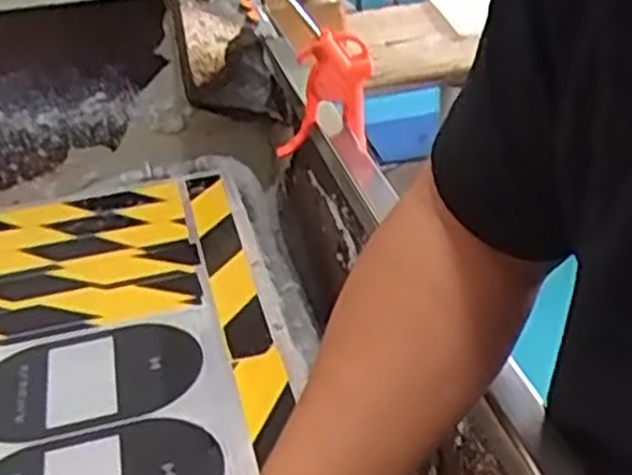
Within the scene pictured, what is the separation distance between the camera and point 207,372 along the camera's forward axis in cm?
65.6

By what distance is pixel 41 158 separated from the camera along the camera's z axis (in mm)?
1109

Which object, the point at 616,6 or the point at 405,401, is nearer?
the point at 616,6

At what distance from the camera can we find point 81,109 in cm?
108.8

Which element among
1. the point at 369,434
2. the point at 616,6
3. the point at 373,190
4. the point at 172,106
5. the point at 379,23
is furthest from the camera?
the point at 379,23

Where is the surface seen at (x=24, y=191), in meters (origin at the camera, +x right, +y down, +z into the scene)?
(-0.389, -0.061, 1.116)

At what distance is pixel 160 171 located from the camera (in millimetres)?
993

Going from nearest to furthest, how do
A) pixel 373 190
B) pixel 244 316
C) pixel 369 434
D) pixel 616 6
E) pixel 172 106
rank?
pixel 616 6, pixel 369 434, pixel 244 316, pixel 373 190, pixel 172 106

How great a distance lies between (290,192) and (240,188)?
0.232 m

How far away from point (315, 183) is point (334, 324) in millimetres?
481

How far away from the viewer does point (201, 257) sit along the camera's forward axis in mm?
795

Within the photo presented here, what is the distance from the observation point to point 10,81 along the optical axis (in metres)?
1.053

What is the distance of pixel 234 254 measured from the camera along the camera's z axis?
0.798 m

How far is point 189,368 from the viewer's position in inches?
26.03

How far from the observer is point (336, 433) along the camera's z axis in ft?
1.343

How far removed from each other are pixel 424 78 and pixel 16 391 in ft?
4.411

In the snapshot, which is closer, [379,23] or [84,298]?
[84,298]

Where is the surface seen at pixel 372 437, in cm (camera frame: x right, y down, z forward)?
(2.8, 10.0, 41.3)

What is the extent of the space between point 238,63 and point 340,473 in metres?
0.641

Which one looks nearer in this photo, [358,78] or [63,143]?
[358,78]

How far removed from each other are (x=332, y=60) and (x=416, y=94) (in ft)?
3.825

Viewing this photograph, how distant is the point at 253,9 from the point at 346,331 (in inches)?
25.23

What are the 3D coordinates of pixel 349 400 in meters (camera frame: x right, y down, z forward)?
(0.017, 0.081, 0.412)
